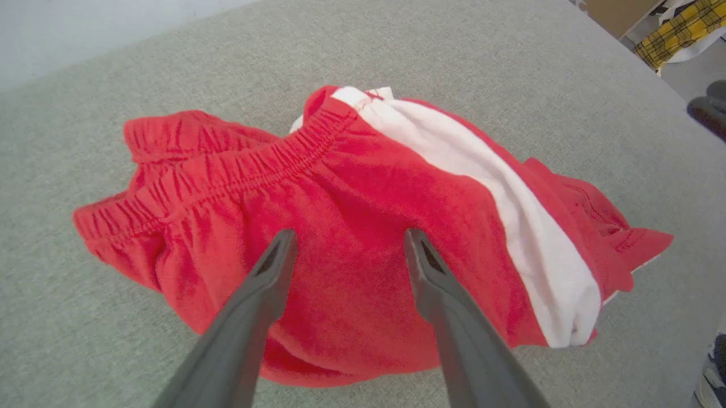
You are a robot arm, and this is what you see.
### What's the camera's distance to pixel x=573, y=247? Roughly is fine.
Approx. 12cm.

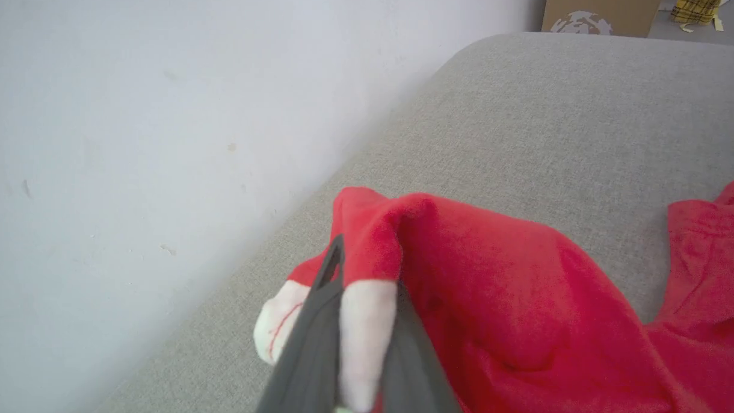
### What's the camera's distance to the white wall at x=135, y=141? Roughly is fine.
Approx. 27cm.

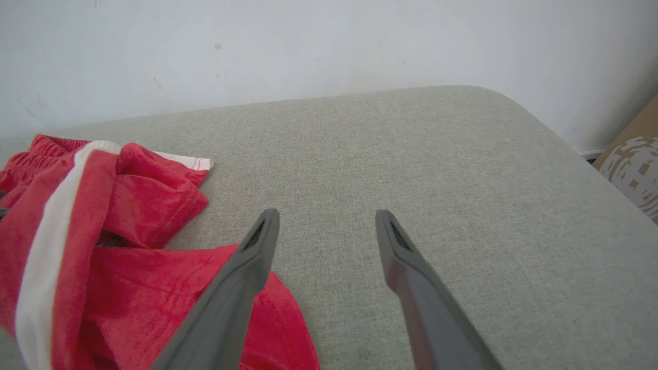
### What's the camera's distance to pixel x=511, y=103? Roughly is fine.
Approx. 32cm.

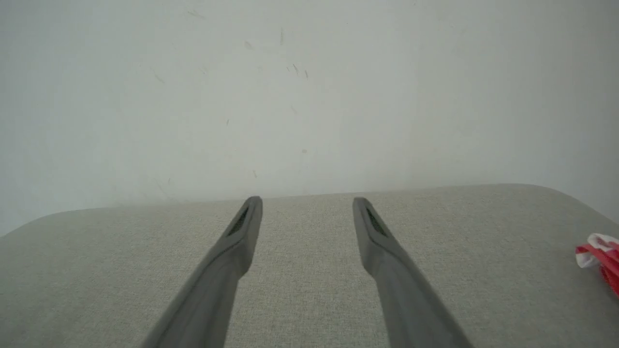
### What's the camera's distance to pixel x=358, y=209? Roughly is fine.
Approx. 10cm.

